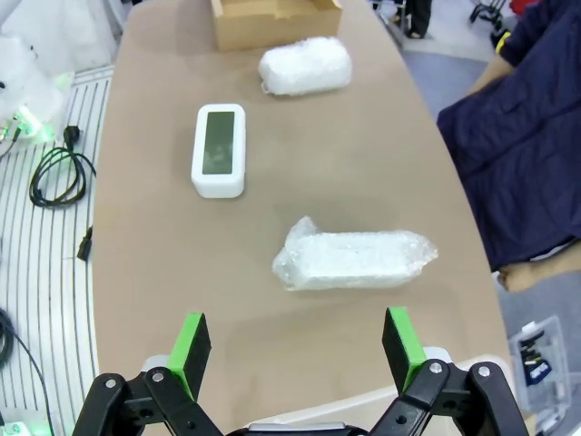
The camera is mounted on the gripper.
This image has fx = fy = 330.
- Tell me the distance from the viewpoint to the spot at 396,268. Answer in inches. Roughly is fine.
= 15
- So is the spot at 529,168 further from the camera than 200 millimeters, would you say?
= Yes
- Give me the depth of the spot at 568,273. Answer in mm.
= 1551
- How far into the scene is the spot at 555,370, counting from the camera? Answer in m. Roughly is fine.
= 1.25
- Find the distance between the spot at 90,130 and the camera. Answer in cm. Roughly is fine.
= 64
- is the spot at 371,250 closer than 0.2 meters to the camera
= No
